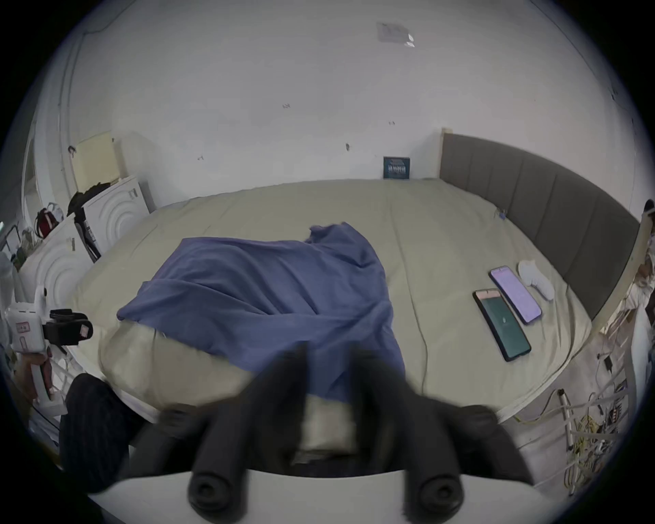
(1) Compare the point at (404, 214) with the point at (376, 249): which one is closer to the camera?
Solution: The point at (376, 249).
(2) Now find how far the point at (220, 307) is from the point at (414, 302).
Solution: 35.2 cm.
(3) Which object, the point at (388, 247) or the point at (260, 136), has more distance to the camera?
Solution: The point at (260, 136).
